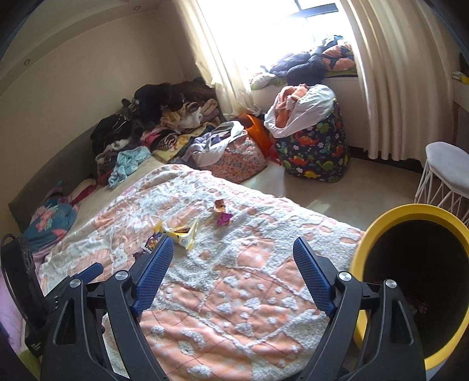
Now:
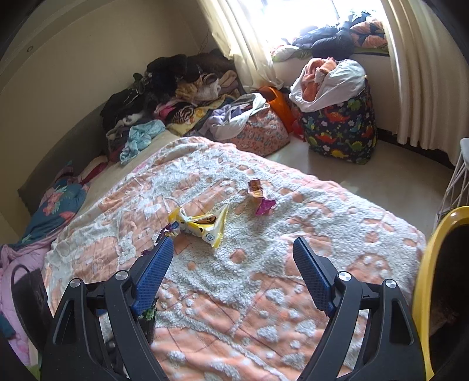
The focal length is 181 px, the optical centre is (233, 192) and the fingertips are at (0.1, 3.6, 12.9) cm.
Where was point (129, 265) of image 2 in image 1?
[126, 267]
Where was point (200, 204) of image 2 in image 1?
[179, 219]
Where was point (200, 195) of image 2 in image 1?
[179, 213]
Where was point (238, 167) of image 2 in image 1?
[209, 190]
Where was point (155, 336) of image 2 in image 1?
[142, 317]
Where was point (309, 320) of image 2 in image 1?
[255, 298]
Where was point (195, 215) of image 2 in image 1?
[174, 227]
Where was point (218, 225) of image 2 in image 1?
[190, 233]
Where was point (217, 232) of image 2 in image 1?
[190, 239]
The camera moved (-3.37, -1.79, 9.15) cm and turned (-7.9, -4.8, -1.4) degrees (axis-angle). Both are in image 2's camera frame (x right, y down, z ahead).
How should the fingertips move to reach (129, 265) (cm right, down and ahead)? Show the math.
In image 1: (126, 267)
Lens distortion: too large to triangulate
Depth ≈ 27.5 cm
Right of the camera ≈ -19.3 cm
Down from the camera ≈ 13.7 cm
Offset = (right, down, depth) - fingertips = (-19.3, 13.7, 27.5) - (0.1, 3.6, 12.9) = (-19.4, 10.1, 14.6) cm
Would the fingertips close on that exact spot? no
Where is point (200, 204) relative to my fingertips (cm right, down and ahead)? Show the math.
In image 1: (179, 219)
Lens distortion: too large to triangulate
Depth ≈ 33.0 cm
Right of the camera = (x - centre x) × depth / focal length = (200 - 233) × 33.0 / 181 = -6.0 cm
Down from the camera = (y - centre y) × depth / focal length = (204 - 192) × 33.0 / 181 = 2.2 cm
Offset = (right, down, depth) - fingertips = (-6.0, 2.2, 33.0) - (0.1, 3.6, 12.9) = (-6.1, -1.4, 20.1) cm
Would the fingertips close on that exact spot? no
